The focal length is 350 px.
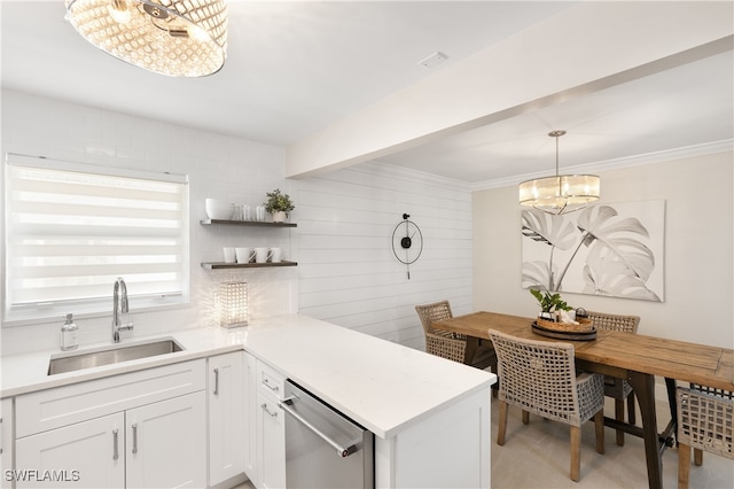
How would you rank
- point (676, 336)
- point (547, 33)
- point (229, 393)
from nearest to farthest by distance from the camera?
1. point (547, 33)
2. point (229, 393)
3. point (676, 336)

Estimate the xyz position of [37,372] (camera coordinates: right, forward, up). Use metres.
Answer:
(-1.61, 1.70, -0.63)

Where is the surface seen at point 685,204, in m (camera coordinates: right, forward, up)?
(2.97, 3.25, 0.37)

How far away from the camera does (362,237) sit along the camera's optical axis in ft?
11.8

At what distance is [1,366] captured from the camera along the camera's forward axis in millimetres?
1789

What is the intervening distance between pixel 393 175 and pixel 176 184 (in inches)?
85.6

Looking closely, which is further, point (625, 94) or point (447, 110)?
point (625, 94)

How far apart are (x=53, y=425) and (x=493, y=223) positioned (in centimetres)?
454

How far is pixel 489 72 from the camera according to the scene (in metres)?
1.60

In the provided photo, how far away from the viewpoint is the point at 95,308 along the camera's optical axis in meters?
2.24

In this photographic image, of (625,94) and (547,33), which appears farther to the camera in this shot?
(625,94)

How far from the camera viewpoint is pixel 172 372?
6.26 ft

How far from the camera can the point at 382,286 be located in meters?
3.75

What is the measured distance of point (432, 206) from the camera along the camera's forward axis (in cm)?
434

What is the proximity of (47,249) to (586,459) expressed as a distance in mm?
3795

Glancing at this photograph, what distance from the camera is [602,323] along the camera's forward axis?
3.17m

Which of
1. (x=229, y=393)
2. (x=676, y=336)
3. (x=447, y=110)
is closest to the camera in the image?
(x=447, y=110)

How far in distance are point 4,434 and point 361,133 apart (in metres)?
2.31

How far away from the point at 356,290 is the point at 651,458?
2436 mm

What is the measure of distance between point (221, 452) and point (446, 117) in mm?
2290

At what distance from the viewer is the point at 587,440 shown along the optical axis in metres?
2.71

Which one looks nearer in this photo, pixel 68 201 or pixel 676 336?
pixel 68 201

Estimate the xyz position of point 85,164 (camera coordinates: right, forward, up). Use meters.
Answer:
(-1.77, 2.19, 0.50)
